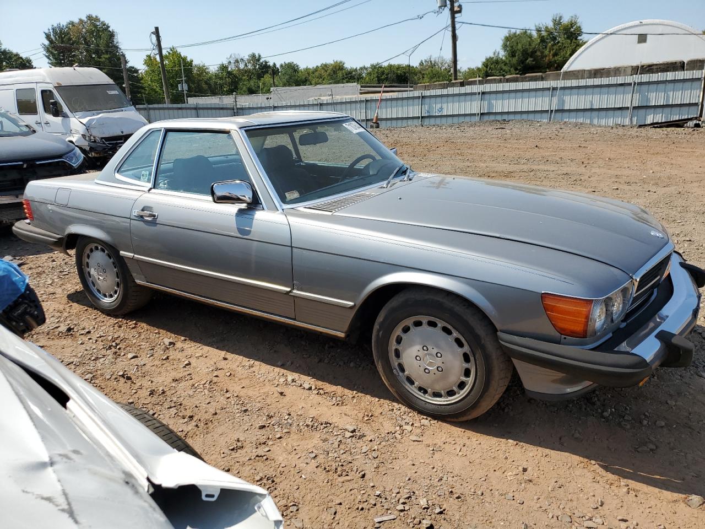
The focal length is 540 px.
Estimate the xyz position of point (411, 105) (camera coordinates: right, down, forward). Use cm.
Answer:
(252, -681, 2305)

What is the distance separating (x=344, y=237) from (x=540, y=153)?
11.1 metres

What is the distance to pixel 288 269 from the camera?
3402 mm

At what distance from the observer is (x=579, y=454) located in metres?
2.88

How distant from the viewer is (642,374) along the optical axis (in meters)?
2.52

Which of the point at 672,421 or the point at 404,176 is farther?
the point at 404,176

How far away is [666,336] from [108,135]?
13.3 meters

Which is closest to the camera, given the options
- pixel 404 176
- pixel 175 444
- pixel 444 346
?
pixel 175 444

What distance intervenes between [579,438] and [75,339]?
3.88m

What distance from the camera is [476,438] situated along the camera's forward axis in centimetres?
303

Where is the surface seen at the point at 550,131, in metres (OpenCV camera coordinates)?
(6.36, -4.27, 17.27)

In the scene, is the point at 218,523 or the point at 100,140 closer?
the point at 218,523

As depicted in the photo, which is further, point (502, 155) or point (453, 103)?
point (453, 103)

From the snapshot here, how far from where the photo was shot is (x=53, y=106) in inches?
527

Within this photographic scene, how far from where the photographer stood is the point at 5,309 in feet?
8.98

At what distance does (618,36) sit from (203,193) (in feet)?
132

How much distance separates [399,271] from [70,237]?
3317 millimetres

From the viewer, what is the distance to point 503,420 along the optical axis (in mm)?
3180

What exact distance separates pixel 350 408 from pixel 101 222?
103 inches

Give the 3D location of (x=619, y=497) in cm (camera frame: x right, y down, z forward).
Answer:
(127, 111, 256)

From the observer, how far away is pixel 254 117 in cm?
430

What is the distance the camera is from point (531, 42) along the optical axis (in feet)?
164

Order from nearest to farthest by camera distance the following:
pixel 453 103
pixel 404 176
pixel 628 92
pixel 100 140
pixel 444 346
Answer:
pixel 444 346 → pixel 404 176 → pixel 100 140 → pixel 628 92 → pixel 453 103
